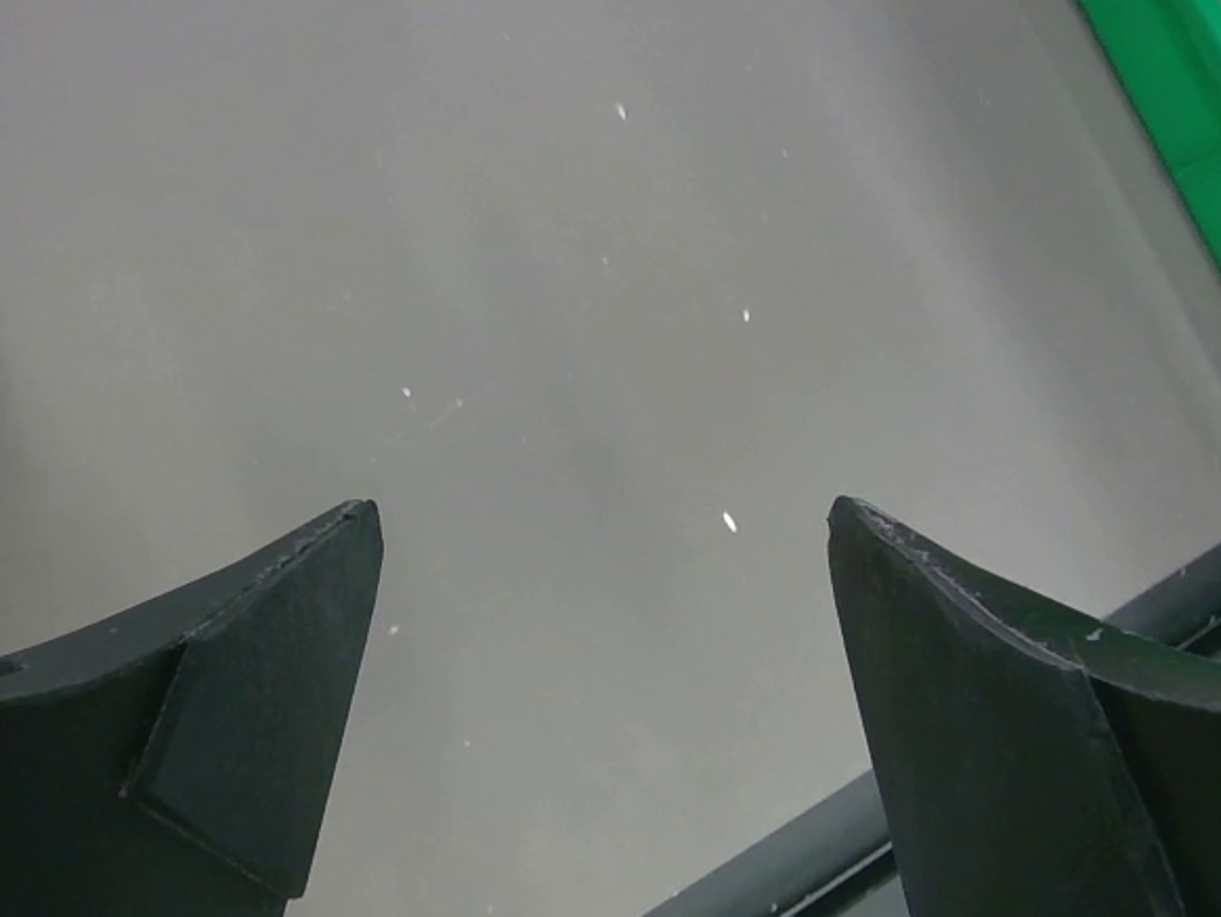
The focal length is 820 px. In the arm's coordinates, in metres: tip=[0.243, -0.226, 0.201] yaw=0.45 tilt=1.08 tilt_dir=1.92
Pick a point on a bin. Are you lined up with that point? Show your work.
Bin: pixel (1152, 97)
Spot straight below the gripper: (520, 551)
Error right in the picture ≈ 0.303 m
Error up in the picture ≈ 0.220 m
Picture right, in the arm's axes = (cos(yaw), sin(yaw)) = (cos(0.45), sin(0.45)) = (0.900, 0.435)
Picture up, in the arm's axes = (-sin(yaw), cos(yaw)) = (-0.435, 0.900)
Move = error right * picture right + error up * picture up = 0.303 * (0.900, 0.435) + 0.220 * (-0.435, 0.900) = (0.177, 0.330) m
New position = tip + move = (0.243, -0.226) + (0.177, 0.330) = (0.420, 0.104) m
Length of the move = sqrt(0.177^2 + 0.330^2) = 0.374 m
Lined up (within 0.02 m)? 0.374 >= 0.02, so no
